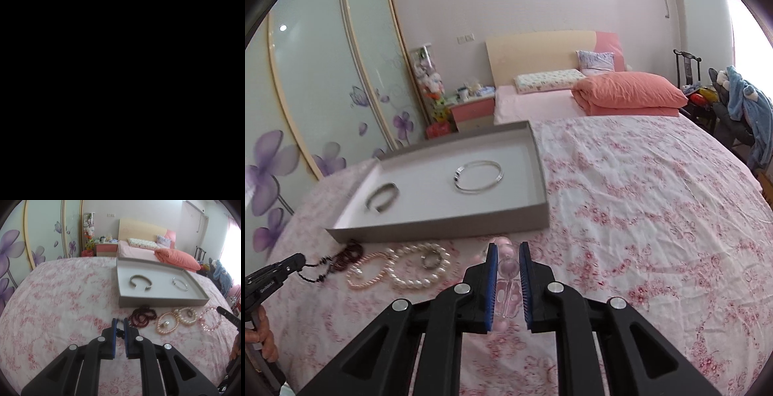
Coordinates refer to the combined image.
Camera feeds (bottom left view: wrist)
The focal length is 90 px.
Between the open silver cuff near [140, 282] and the surface at [57, 352], the distance is 275 millimeters.
Looking through the camera, the open silver cuff near [140, 282] is about 272 millimeters away.
The depth of the pink floral bedspread near [60, 298] is 200 millimeters.
Of the surface at [102, 249] and the surface at [103, 351], the more distant from the viewpoint is the surface at [102, 249].
From the viewpoint of this photo, the surface at [57, 352] is 113 millimeters away.
